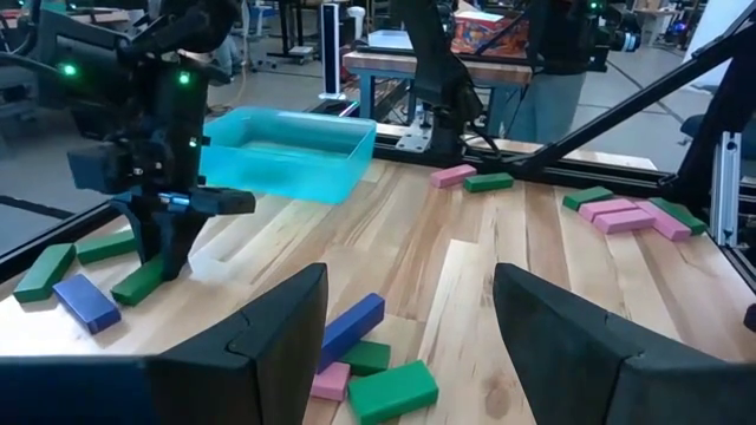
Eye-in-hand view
Input: Horizontal and vertical move so the jaws point at the green block @ [395, 391]?
A) left by 0 millimeters, down by 155 millimeters
B) left by 0 millimeters, up by 155 millimeters
Output: A) left by 0 millimeters, down by 155 millimeters
Input: Report the horizontal and vertical correction that brings the gripper in line with the purple block @ [92, 308].
A) left by 260 millimeters, up by 132 millimeters
B) left by 260 millimeters, down by 132 millimeters
C) right by 260 millimeters, down by 132 millimeters
D) right by 260 millimeters, up by 132 millimeters
Output: B) left by 260 millimeters, down by 132 millimeters
Input: How far is the slim purple-blue rectangular block @ [360, 318] from the tool's pointing line, up or down, in the wrist camera image?
A) down by 124 millimeters
B) up by 124 millimeters
Output: A) down by 124 millimeters
Input: What's the lateral misalignment of the slim purple-blue rectangular block @ [360, 318] relative to the jaws?
A) left by 26 millimeters
B) right by 26 millimeters
Output: A) left by 26 millimeters
Input: tcp to the purple block @ [92, 308] along the approach axis, how far
A) 28 millimeters
B) 99 millimeters
C) 53 millimeters
D) 184 millimeters
Output: D) 184 millimeters
